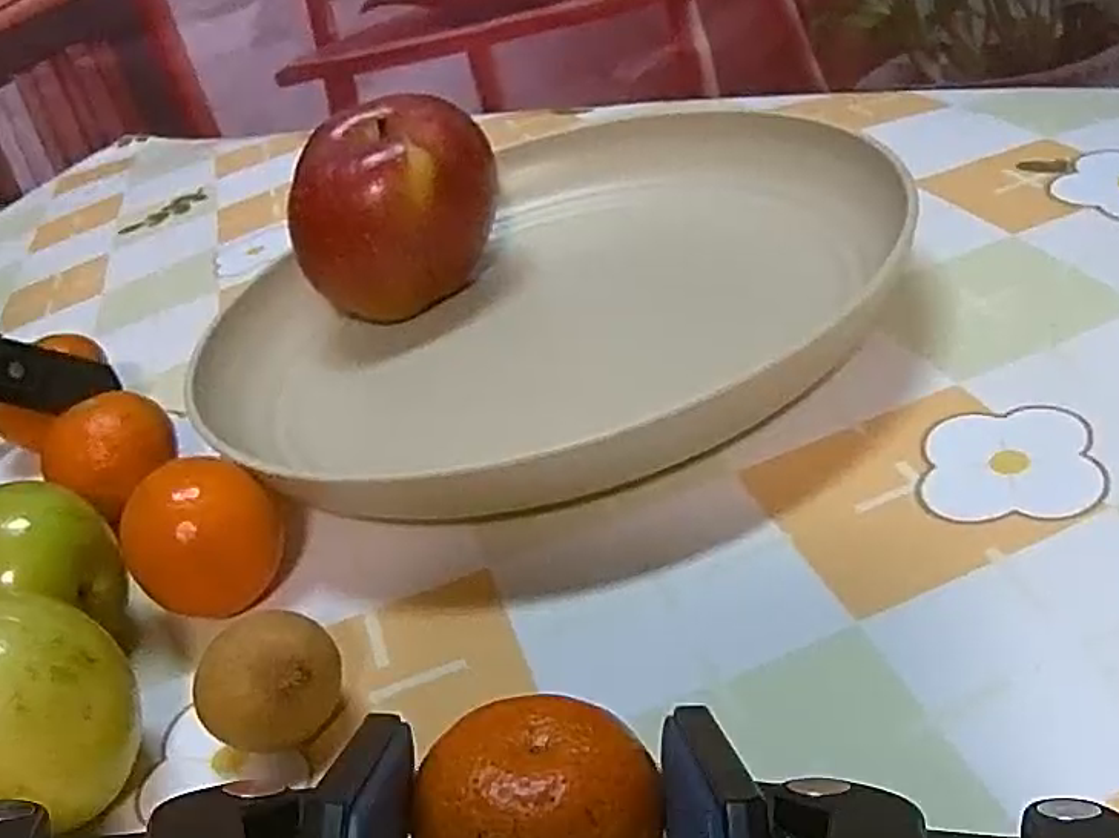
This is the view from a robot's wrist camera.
Prompt: Using a depth slice that isolates whichever of the kiwi and the mandarin located at [538, 812] is nearer, would the slice contain the mandarin located at [538, 812]?
Response: yes

Prompt: In a camera frame with z pointing forward, is the z-offset from the mandarin located at [538, 812] to the kiwi negative or positive?
Response: positive

Prompt: Suppose this photo were printed on window glass so it reads correctly from indoors. Seen from outdoors, is the kiwi to the left or right of the mandarin located at [538, 812]?
Response: right

Prompt: Which half of the frame is the worse place to drop a tool that must not touch the kiwi, left or right?
Response: left

